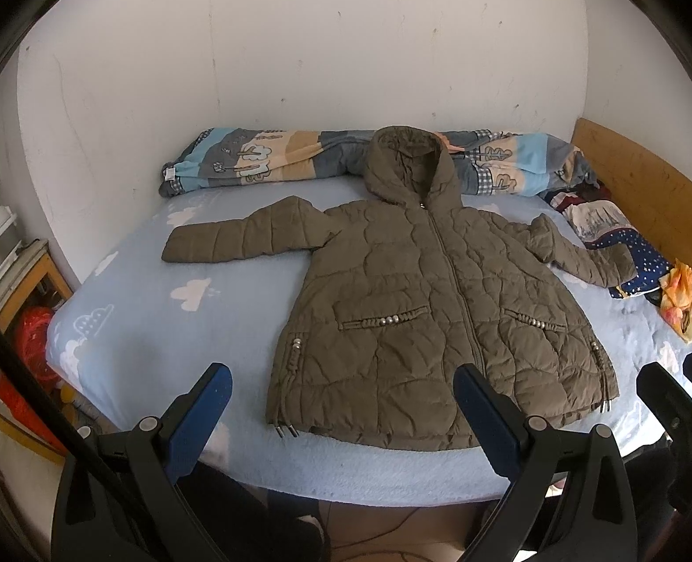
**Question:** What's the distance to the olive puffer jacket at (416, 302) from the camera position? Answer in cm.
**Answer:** Depth: 40.6 centimetres.

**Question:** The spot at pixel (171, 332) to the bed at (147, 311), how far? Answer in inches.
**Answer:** The distance is about 3.9 inches.

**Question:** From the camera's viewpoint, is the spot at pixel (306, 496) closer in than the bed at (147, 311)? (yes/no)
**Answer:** Yes

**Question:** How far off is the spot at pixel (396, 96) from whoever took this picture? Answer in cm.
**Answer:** 103.8 centimetres from the camera.

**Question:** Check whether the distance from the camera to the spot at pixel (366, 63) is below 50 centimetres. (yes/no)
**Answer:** No

